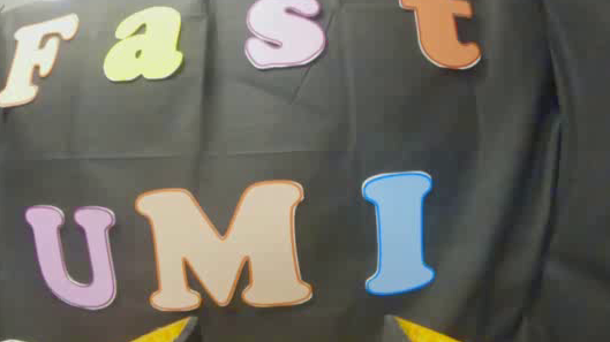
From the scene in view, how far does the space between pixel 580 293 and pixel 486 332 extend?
10.61 inches

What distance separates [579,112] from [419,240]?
1.889 feet

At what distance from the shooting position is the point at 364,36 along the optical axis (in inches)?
33.95

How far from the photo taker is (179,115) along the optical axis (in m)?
0.808

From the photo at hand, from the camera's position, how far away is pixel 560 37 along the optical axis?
81.3 cm

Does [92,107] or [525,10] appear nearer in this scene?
[92,107]

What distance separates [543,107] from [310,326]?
0.867 m

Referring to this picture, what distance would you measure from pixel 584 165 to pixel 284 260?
0.781 m

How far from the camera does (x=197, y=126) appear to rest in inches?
31.81

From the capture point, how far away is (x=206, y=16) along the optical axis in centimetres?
84.5

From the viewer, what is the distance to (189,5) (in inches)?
32.79

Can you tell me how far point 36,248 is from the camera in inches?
27.80

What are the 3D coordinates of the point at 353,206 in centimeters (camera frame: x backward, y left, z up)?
(-80.2, -10.6, -8.9)

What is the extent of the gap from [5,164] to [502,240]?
49.95 inches

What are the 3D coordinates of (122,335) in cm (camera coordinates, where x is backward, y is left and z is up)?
(-74.7, 44.4, -46.2)

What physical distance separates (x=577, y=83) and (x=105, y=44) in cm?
123.7

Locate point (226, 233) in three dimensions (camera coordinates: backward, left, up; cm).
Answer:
(-78.0, 16.9, -15.4)

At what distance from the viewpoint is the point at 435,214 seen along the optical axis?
0.809 m

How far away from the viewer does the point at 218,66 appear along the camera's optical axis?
841 mm

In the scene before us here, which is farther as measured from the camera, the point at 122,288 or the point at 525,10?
the point at 525,10

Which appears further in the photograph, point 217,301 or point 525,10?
point 525,10
